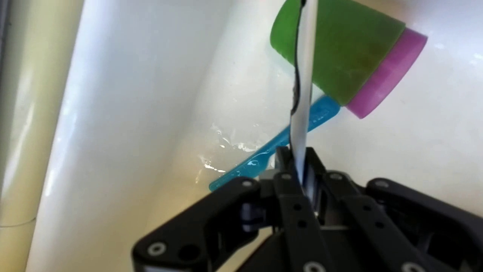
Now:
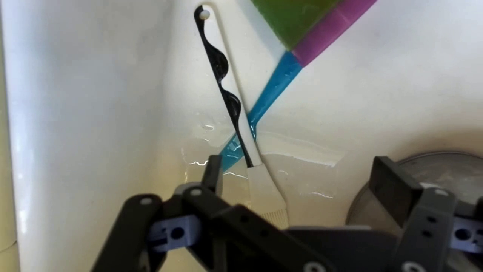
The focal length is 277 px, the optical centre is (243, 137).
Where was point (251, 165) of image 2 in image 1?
hidden
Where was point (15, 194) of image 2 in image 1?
[45, 175]
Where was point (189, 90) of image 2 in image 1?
[218, 103]
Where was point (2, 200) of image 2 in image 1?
[33, 179]
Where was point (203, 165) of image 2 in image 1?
[214, 174]
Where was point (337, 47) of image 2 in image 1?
hidden
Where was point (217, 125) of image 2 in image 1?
[237, 141]
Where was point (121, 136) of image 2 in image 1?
[146, 136]
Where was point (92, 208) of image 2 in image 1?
[106, 196]
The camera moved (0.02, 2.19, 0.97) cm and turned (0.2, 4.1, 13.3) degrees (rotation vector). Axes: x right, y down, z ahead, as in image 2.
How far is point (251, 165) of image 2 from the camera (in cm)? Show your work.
Same point in image 1: hidden, so can't triangulate
Depth ≈ 30.5 cm
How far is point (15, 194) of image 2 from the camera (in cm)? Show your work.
Same point in image 1: (45, 175)
Lens distortion: small
Corrected for the turn = (45, 175) rotated by (-0.2, -4.1, -13.3) degrees = (29, 227)
Shift in y = 227 − 194 = 33 px
Pixels from centre = 227 − 137 = 90 px
Depth = (focal length × move down − pixels from centre × move ahead) ÷ shift = (277 × 2.19 − 90 × 0.97) ÷ 33 = (606.63 − 87.3) ÷ 33 = 519.33 ÷ 33 = 15.7 cm
